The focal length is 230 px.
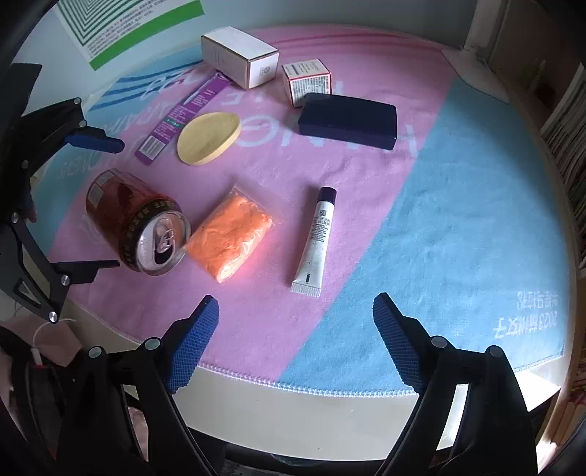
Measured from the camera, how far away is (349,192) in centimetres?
17.6

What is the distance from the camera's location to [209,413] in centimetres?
13.4

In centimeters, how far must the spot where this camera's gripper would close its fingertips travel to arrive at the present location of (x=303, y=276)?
2.7

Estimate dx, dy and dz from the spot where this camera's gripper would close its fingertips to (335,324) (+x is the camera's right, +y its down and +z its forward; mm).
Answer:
(27, 24, 18)

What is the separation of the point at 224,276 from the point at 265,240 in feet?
0.138

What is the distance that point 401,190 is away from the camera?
0.563 feet

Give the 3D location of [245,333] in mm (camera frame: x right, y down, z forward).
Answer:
(-37, 70, 152)

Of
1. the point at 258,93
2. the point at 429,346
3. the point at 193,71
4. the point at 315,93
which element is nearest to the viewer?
the point at 429,346

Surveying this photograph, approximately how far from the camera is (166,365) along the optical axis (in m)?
0.061

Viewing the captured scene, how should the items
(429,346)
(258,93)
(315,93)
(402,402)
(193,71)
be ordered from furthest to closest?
(193,71), (258,93), (315,93), (402,402), (429,346)

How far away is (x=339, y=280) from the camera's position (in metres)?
0.156

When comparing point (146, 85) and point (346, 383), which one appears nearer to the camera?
point (346, 383)

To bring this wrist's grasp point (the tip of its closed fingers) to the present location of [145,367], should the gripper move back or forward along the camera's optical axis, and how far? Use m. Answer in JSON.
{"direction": "back", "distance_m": 0.074}

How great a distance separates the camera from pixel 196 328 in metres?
0.084

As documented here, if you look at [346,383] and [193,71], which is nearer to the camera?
[346,383]

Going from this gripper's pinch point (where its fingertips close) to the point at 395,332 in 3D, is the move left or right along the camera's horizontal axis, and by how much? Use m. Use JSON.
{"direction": "right", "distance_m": 0.041}

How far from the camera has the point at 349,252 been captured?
16.2 centimetres

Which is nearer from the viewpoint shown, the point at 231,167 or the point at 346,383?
the point at 346,383

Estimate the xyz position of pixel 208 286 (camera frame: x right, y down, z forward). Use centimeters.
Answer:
(-6.9, 3.8, 16.6)

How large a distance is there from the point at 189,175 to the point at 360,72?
25.1 cm

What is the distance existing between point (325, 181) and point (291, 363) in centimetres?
14.4

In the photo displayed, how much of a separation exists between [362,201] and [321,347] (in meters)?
0.114

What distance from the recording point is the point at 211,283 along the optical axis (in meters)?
0.166

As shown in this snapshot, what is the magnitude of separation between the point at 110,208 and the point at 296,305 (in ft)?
0.523

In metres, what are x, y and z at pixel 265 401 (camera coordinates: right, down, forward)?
(-0.022, 0.122, 0.135)

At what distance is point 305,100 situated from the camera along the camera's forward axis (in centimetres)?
20.4

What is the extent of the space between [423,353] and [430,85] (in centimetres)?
32.7
